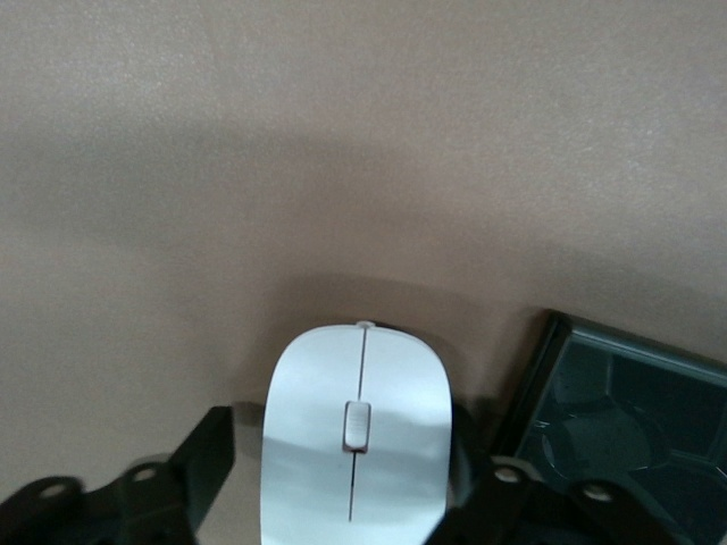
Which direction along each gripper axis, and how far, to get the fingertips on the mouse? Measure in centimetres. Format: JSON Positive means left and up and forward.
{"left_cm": -0.8, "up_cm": 2.6, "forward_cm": -4.2}
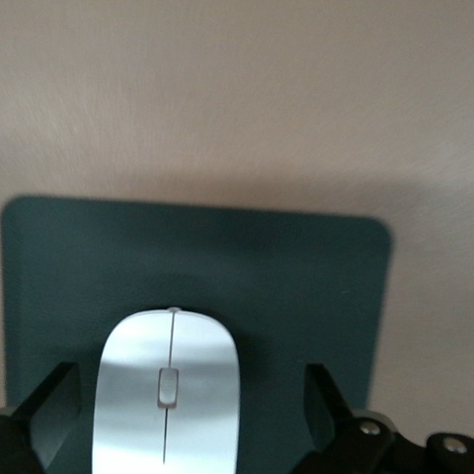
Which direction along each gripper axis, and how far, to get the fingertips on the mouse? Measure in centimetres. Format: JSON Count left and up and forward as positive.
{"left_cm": 1.0, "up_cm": -0.6, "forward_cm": -1.2}
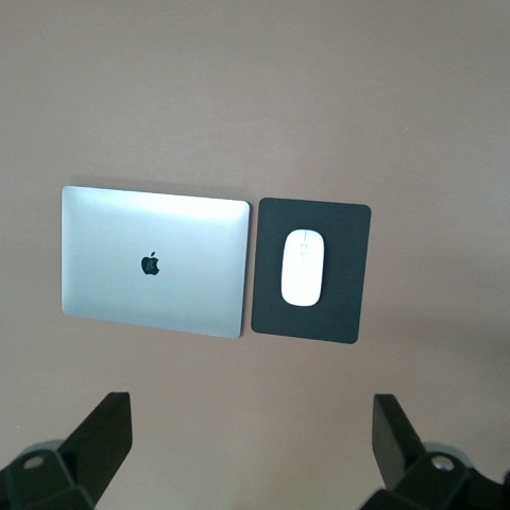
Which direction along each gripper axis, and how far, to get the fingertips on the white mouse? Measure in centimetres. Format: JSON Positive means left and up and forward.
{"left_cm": -4.7, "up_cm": 3.9, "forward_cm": 44.6}
